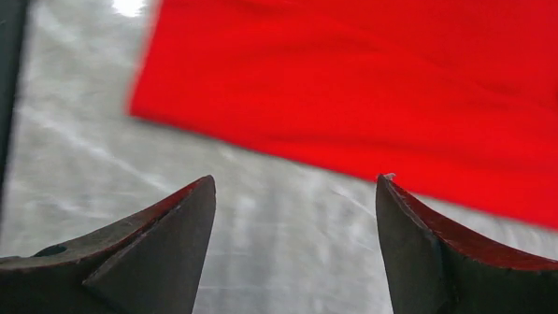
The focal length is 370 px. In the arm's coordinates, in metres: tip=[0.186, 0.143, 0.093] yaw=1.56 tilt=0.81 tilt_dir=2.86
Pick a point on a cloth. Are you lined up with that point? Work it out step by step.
Cloth: at (422, 49)
Going straight down, the gripper lands at: (262, 156)
Gap right in the picture ≈ 0.109 m
Gap up in the picture ≈ 0.070 m
Picture right, in the arm's axes = (cos(yaw), sin(yaw)) = (cos(1.56), sin(1.56)) = (0.011, 1.000)
Picture up, in the arm's axes = (-sin(yaw), cos(yaw)) = (-1.000, 0.011)
Move = gap right · picture right + gap up · picture up = 0.109 · (0.011, 1.000) + 0.070 · (-1.000, 0.011) = (-0.069, 0.110) m
New position = tip + move = (0.186, 0.143) + (-0.069, 0.110) = (0.117, 0.253) m
Length of the move = √((-0.069)² + 0.110²) = 0.130 m
Lined up (within 0.02 m)? 0.130 ≥ 0.02, so no
